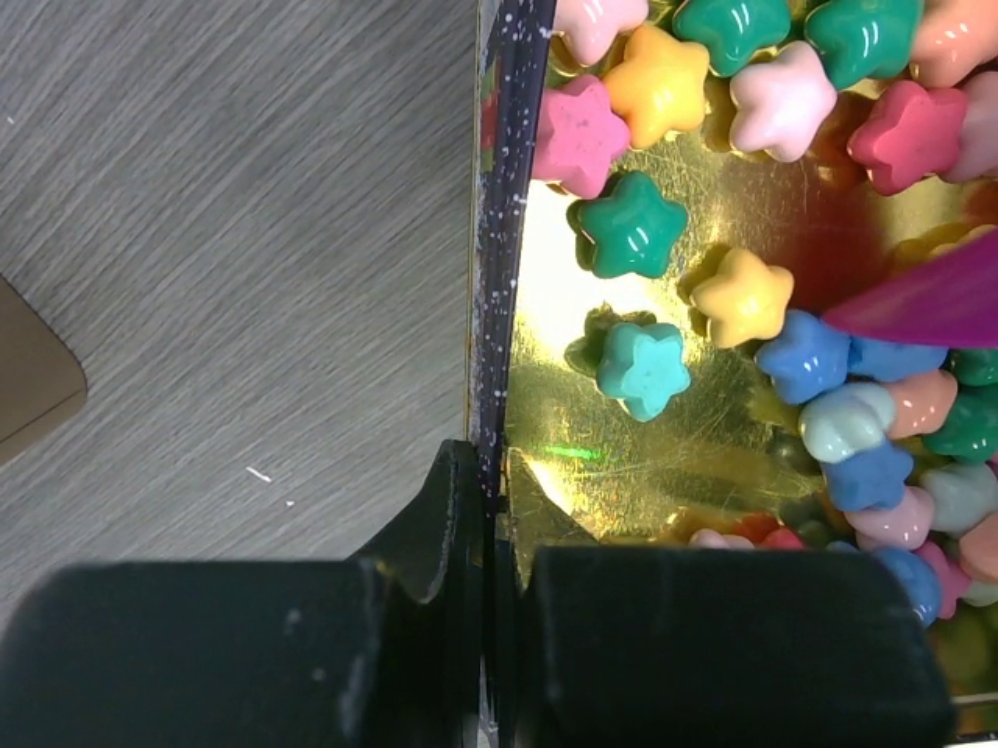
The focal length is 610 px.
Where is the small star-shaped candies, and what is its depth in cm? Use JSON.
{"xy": [632, 223], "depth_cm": 14.1}
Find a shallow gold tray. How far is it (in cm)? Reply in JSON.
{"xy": [593, 412], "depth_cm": 16.9}
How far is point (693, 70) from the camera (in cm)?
12.9
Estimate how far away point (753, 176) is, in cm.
14.7
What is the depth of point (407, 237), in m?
0.202
